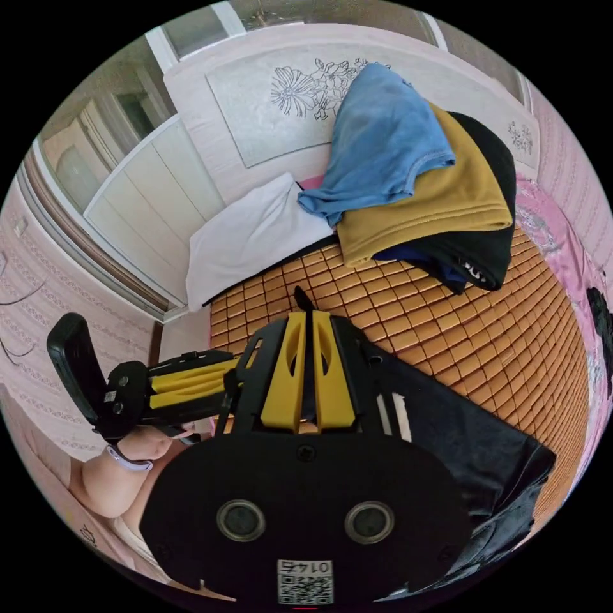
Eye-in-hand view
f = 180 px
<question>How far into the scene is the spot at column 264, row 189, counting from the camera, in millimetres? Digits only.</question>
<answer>362</answer>
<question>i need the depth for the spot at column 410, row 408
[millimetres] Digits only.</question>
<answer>182</answer>
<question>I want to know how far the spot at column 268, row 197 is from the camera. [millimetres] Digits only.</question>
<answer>353</answer>
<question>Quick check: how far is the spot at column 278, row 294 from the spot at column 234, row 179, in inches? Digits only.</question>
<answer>17.7</answer>
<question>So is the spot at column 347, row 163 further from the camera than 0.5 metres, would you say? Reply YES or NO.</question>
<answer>NO.</answer>
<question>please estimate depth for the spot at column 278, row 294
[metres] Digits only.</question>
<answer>0.303</answer>
